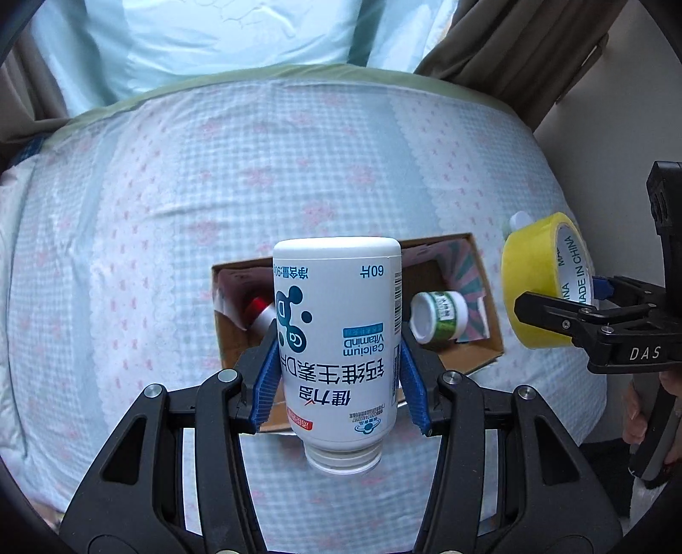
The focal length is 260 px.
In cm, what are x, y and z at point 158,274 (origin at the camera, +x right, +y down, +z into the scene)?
(-27.0, 1.9, 31.8)

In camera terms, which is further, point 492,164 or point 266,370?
point 492,164

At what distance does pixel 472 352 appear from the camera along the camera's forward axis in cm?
30.4

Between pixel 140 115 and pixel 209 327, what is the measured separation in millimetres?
487

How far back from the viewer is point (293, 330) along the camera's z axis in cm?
8.2

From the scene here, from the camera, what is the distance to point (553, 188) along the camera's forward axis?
0.530 m

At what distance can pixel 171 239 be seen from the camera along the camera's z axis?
0.337 metres

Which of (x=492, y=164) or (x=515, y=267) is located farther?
(x=492, y=164)

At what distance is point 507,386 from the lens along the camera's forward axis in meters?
0.357

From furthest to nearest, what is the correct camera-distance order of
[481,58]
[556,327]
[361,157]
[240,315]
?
[481,58] → [361,157] → [240,315] → [556,327]

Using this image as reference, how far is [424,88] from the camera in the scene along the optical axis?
535 mm

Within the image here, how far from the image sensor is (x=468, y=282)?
32.8 cm

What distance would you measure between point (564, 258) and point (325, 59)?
2.945 feet

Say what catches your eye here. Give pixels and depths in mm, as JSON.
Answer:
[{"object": "vitamin bottle", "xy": [337, 341], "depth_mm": 78}, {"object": "cardboard box", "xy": [463, 268], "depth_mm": 334}]

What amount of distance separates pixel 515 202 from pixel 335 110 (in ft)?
1.410

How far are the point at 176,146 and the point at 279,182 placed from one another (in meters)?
0.224

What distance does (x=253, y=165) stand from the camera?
39.2 centimetres

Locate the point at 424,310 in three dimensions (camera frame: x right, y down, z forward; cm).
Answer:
(10.6, 6.2, 32.1)
